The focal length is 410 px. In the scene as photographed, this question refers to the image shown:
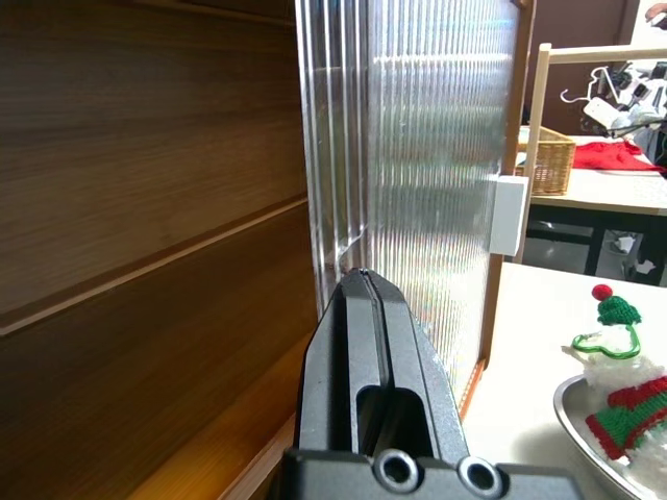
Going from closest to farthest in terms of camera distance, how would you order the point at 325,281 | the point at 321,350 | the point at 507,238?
the point at 321,350 < the point at 325,281 < the point at 507,238

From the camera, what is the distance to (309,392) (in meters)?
0.067

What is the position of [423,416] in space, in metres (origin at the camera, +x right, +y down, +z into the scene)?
(0.014, 0.026, 0.065)

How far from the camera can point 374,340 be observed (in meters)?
0.077

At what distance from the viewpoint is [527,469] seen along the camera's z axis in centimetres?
5.9

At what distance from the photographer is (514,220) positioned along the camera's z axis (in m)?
0.289

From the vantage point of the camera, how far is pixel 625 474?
276mm

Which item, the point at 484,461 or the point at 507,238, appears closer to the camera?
the point at 484,461

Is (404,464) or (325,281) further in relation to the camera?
(325,281)

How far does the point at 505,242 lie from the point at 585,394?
0.522 feet

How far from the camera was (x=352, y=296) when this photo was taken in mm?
87

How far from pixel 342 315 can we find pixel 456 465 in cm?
3.5

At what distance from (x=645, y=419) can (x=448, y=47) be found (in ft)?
0.925

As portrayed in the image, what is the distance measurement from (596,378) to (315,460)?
0.339 m

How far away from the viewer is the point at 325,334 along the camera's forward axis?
0.261ft

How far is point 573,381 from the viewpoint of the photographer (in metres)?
0.345

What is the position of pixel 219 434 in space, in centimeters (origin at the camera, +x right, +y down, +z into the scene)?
(-7.9, 12.8, 28.3)

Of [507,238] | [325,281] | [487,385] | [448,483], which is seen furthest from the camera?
[487,385]

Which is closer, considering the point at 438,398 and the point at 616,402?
the point at 438,398

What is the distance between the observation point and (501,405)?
38.7 cm

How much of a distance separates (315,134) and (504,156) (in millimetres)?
245

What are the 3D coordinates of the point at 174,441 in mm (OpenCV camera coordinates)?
(-103, 124, 264)
